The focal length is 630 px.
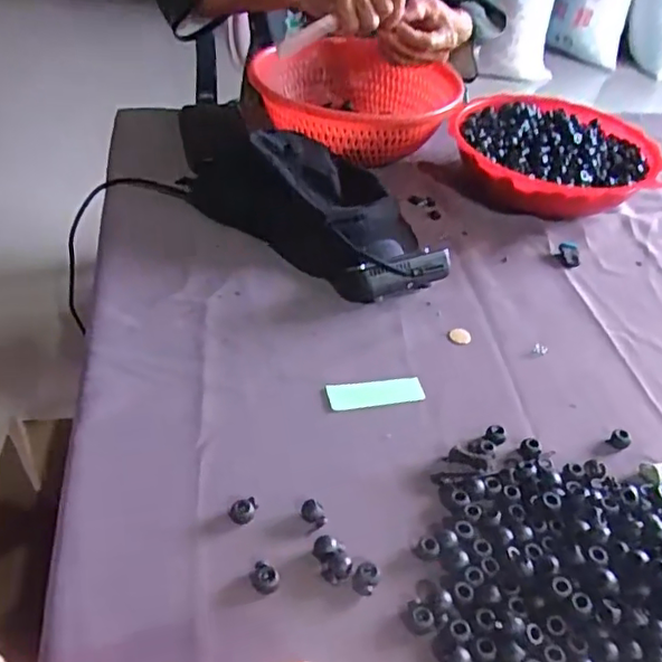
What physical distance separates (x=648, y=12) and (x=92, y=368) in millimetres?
2523

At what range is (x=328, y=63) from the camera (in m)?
0.85

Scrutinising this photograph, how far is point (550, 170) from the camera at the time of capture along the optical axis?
26.95 inches

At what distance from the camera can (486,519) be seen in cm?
42.3

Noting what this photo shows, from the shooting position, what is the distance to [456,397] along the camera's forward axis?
519 millimetres

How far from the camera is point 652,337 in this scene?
0.59 metres

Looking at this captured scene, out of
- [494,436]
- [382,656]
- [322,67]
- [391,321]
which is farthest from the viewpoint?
[322,67]

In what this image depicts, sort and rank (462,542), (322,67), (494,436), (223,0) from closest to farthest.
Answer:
(462,542) < (494,436) < (223,0) < (322,67)

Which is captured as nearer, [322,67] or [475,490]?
[475,490]

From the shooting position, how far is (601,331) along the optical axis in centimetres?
58.8

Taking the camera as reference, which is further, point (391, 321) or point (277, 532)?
point (391, 321)

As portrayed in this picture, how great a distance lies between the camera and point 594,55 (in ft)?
7.78

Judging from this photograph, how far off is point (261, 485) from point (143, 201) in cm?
38.8

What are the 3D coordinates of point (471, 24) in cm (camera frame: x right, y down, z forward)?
(18.6, -40.7, 83.8)

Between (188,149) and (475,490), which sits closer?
(475,490)

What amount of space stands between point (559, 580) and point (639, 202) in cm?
54.2

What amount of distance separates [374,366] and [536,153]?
34.0 cm

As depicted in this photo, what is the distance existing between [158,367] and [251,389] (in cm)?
7.9

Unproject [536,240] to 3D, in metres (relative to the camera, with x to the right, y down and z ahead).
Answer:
(0.224, -0.098, 0.684)

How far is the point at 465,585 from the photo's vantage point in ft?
1.27

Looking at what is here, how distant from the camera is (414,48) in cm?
72.2

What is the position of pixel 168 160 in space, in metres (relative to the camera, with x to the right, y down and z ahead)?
(-0.225, -0.236, 0.883)

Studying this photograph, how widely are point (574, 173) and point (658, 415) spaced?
0.973 feet
